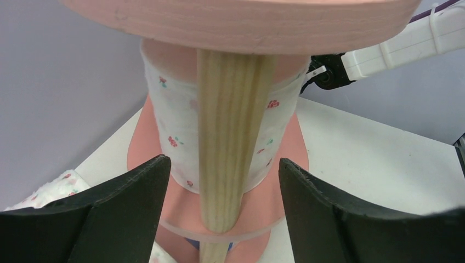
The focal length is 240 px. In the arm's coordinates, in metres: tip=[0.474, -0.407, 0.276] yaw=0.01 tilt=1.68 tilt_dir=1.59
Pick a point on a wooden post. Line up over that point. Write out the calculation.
Wooden post: pixel (234, 75)
Spot straight below the gripper: below the picture
Gap right in the picture: about 0.001 m
Gap up in the picture: about -0.018 m (measured parallel to the ground, though from here the point appears above the landing spot)
Picture right, in the arm's axes = (cos(yaw), sin(yaw)) = (cos(0.01), sin(0.01)) = (1.000, 0.010)
Picture up, in the arm's axes = (-sin(yaw), cos(yaw)) = (-0.010, 1.000)
Move = gap right * picture right + gap up * picture up = 0.001 * (1.000, 0.010) + (-0.018) * (-0.010, 1.000) = (0.001, -0.018) m
Target = tip + move = (0.474, -0.407) + (0.001, -0.018) = (0.475, -0.425) m
Length of the move = sqrt(0.001^2 + (-0.018)^2) = 0.018 m
Already lined up (within 0.02 m)? 0.018 < 0.02, so yes
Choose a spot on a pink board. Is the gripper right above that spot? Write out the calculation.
Pink board: pixel (262, 213)
Spot straight below the gripper: below the picture
Gap right in the picture: about 0.036 m
Gap up in the picture: about -0.002 m
Picture right, in the arm's axes = (cos(yaw), sin(yaw)) = (cos(0.01), sin(0.01)) = (1.000, 0.010)
Picture up, in the arm's axes = (-sin(yaw), cos(yaw)) = (-0.010, 1.000)
Move = gap right * picture right + gap up * picture up = 0.036 * (1.000, 0.010) + (-0.002) * (-0.010, 1.000) = (0.036, -0.002) m
Target = tip + move = (0.474, -0.407) + (0.036, -0.002) = (0.510, -0.409) m
Length of the move = sqrt(0.036^2 + (-0.002)^2) = 0.036 m
Lined up (within 0.02 m)? 0.036 >= 0.02, so no
